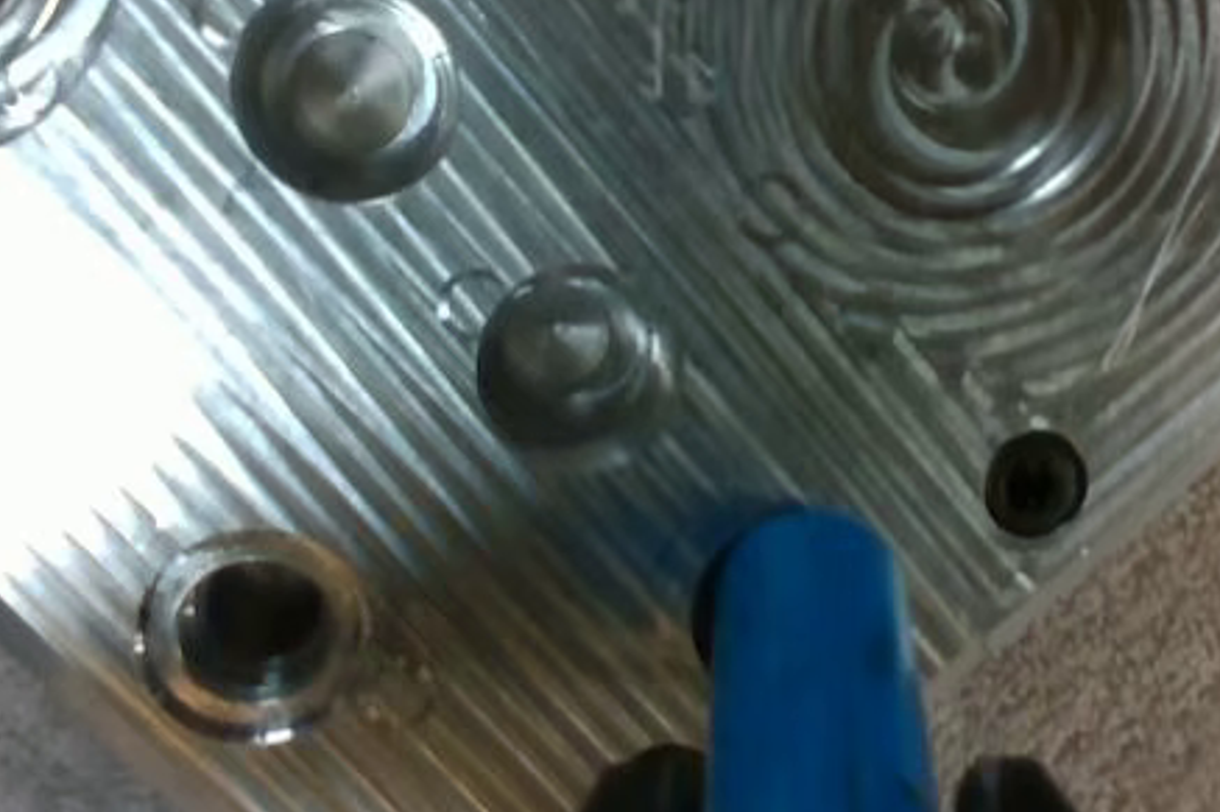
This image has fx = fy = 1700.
Looking at the small bore at pixel (1039, 470), how wide is it, in centimetres? Digits only. Answer: 1.0
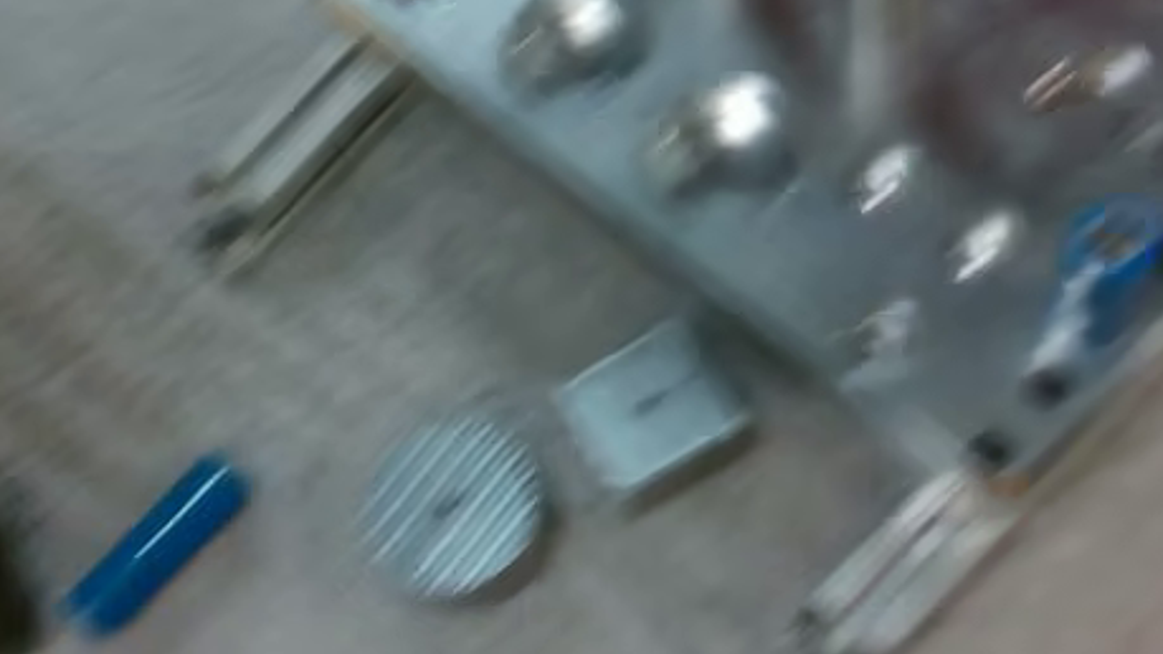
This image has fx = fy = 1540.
Looking at the ribbed disc, how wide is it, in centimetres? Digits only. Answer: 4.9
